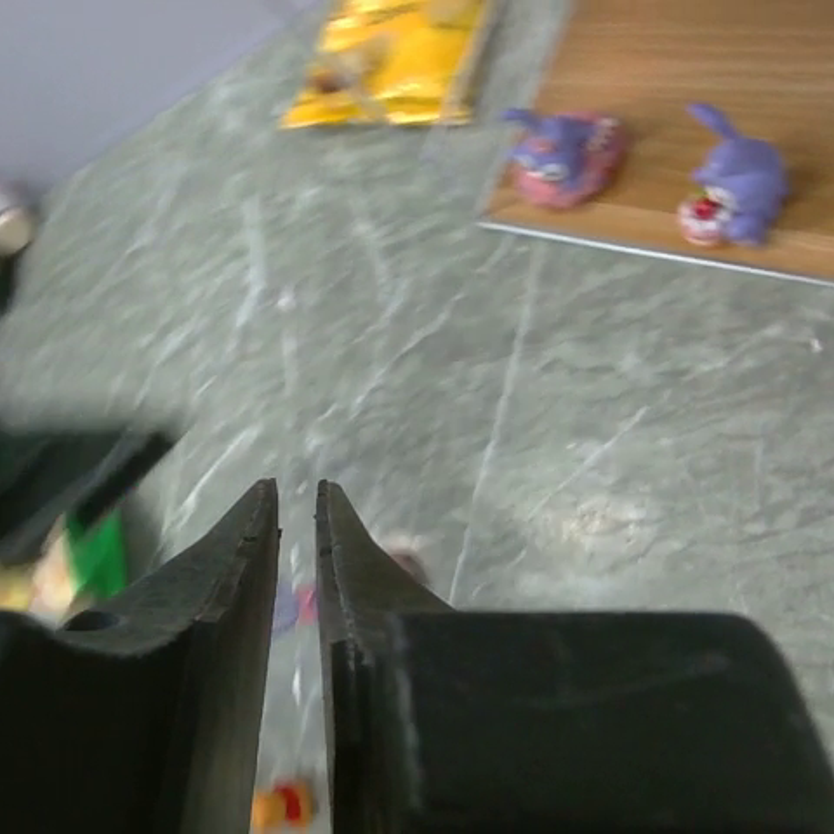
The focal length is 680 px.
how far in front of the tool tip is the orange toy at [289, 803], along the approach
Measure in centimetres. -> 0.6 cm.
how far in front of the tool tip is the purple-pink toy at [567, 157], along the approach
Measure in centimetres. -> 27.2 cm.
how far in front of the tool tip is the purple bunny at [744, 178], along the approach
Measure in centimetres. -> 20.4 cm.
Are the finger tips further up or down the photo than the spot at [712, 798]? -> Up.
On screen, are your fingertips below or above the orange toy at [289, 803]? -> Above.
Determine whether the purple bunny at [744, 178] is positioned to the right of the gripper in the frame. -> Yes.
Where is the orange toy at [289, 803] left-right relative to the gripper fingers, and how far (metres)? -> 0.014 m left.
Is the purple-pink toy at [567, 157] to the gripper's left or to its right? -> Right.
